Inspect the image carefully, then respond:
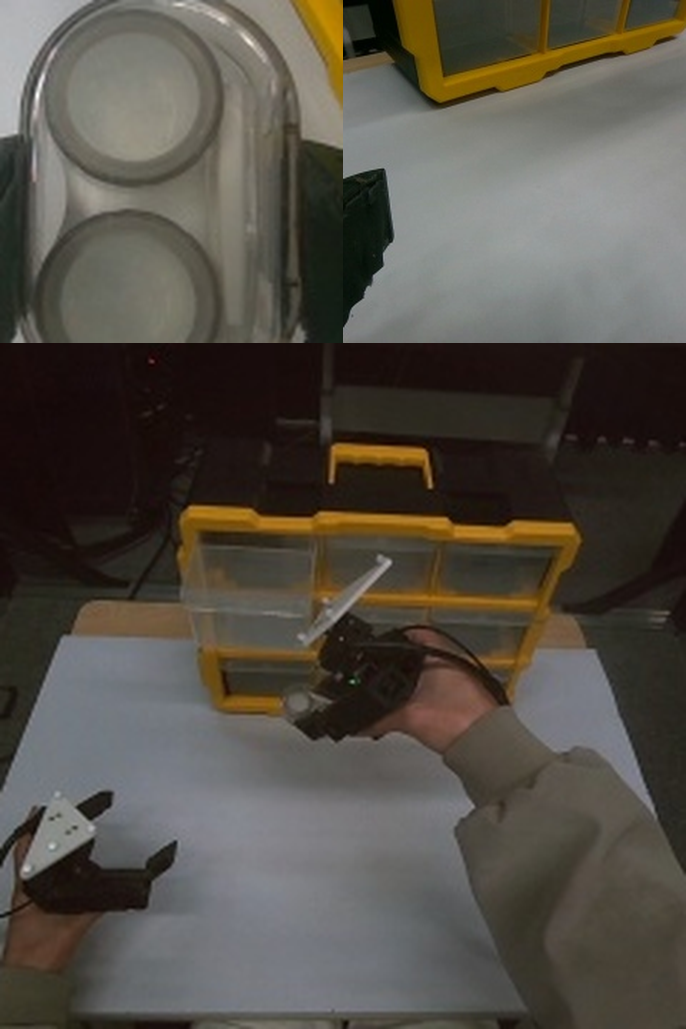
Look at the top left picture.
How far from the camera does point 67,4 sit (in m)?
0.34

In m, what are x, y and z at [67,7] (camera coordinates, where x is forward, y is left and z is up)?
(0.341, 0.056, 0.088)

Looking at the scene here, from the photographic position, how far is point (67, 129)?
82 mm

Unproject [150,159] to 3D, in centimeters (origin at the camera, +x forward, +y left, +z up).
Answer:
(8.2, 0.3, 0.2)

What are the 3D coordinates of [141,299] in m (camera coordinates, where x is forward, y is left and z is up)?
(0.080, 0.004, -0.016)

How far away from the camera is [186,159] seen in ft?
0.27

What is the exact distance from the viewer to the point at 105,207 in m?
0.08

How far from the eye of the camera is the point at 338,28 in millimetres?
327

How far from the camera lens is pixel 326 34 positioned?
0.33 m

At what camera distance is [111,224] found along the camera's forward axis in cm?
8.1

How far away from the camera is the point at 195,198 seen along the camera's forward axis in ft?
0.27

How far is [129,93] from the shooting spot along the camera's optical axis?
0.08m
